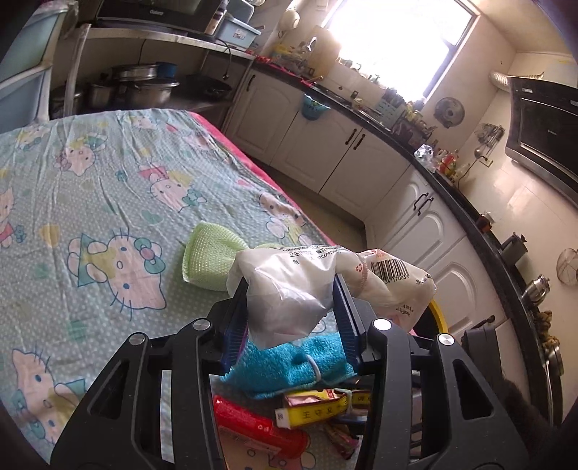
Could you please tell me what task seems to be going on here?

A gripper appears to be picking up or moving a crumpled white package above a table with various items on it.

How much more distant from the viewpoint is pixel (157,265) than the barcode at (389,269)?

~63 millimeters

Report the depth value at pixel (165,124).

~403 millimeters

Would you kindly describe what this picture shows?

In a kitchen with white cabinets and a dark countertop, a black gripper holds a crumpled, mostly white package over a table covered with a cartoon-patterned cloth, where a light green item, a blue cloth and red and yellow items are lying.

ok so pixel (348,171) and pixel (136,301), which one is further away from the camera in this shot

pixel (348,171)

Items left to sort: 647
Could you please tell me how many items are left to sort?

647 items.

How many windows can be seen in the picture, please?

One window.

